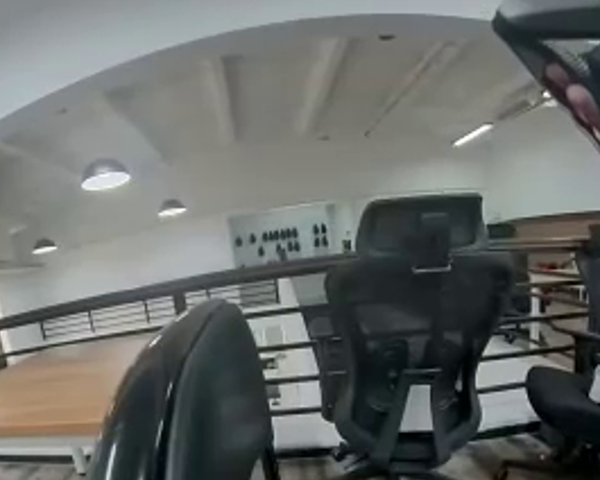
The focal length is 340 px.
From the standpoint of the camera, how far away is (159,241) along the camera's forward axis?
22.078 ft

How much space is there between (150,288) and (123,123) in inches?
172.33

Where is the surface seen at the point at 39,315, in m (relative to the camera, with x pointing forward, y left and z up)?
(1.610, 1.509, -0.358)

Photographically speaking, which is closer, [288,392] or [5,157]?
[288,392]

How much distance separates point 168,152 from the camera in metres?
6.76

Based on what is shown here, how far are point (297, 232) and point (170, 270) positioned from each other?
2.89m

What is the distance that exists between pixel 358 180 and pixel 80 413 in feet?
23.93

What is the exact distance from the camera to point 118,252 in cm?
651.1

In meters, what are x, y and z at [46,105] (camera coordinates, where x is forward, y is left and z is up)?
(1.715, 1.347, 0.915)

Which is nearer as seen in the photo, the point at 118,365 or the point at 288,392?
the point at 118,365

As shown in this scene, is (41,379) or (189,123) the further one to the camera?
(189,123)

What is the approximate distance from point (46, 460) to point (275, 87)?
6097 mm

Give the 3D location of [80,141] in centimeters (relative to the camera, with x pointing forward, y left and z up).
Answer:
(492.0, 324.3, 181.4)

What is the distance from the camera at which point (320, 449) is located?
64.02 inches

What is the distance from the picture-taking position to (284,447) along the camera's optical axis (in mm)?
1647

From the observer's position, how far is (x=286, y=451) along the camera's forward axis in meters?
1.60

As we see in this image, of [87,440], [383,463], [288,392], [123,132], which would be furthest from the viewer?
[123,132]

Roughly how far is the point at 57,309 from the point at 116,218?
5.46 m

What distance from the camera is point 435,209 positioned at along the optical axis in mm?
903

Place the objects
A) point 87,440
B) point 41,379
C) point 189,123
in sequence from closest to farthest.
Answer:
point 87,440
point 41,379
point 189,123

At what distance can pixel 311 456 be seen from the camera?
1.61 meters

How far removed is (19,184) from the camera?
487.1 cm

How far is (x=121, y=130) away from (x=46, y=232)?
8.987 ft
